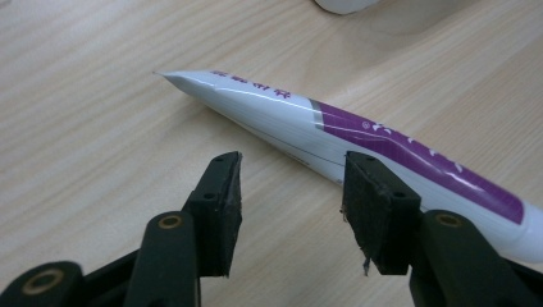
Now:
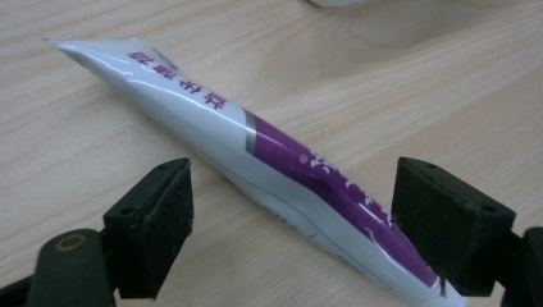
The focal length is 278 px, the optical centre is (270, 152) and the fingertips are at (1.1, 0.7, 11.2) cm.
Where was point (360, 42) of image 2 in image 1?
[383, 35]
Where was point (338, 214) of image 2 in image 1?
[406, 168]
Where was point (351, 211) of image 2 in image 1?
[419, 164]
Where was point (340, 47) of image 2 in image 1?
[366, 42]
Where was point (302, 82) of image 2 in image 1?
[343, 76]
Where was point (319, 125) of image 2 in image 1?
[367, 109]
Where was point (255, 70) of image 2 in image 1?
[300, 76]
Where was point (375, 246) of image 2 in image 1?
[448, 191]
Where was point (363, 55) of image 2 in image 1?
[388, 44]
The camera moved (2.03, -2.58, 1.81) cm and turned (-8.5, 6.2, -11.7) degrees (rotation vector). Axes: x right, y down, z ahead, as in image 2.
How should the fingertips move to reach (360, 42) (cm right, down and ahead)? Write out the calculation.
Match in image 1: (383, 35)
Lens distortion: small
Without the rotation = (383, 35) rotated by (8.5, -6.2, 11.7) degrees = (382, 13)
Parallax in y = 13 - 42 = -29 px
Pixels from centre = 13 - 152 = -139 px
Depth = (focal length * move down - pixels from centre * move ahead) / parallax = (278 * (-2.58) - (-139) * 1.81) / (-29) = (-717.24 - (-251.59)) / (-29) = -465.65 / (-29) = 16.1 cm
Right of the camera = (x - centre x) * depth / focal length = (360 - 270) * 16.1 / 278 = 5.2 cm
Down from the camera = (y - centre y) * depth / focal length = (42 - 152) * 16.1 / 278 = -6.4 cm
From the fingertips = (right, down, depth) - fingertips = (5.2, -6.4, 16.1) - (1.1, 0.7, 11.2) = (4.1, -7.1, 4.9) cm
Between the fingers? no
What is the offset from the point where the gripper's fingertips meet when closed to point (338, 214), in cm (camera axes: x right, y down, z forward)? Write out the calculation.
Match in image 1: (406, 168)
Lens distortion: small
Without the rotation = (406, 168) rotated by (8.5, -6.2, 11.7) degrees = (369, 150)
Parallax in y = 150 - 214 = -64 px
Pixels from centre = 150 - 152 = -2 px
Depth = (focal length * move down - pixels from centre * move ahead) / parallax = (278 * (-2.58) - (-2) * 1.81) / (-64) = (-717.24 - (-3.62)) / (-64) = -713.62 / (-64) = 11.2 cm
Right of the camera = (x - centre x) * depth / focal length = (338 - 270) * 11.2 / 278 = 2.7 cm
Down from the camera = (y - centre y) * depth / focal length = (214 - 152) * 11.2 / 278 = 2.5 cm
From the fingertips = (right, down, depth) - fingertips = (2.7, 2.5, 11.2) - (1.1, 0.7, 11.2) = (1.6, 1.8, 0.0) cm
Between the fingers? maybe
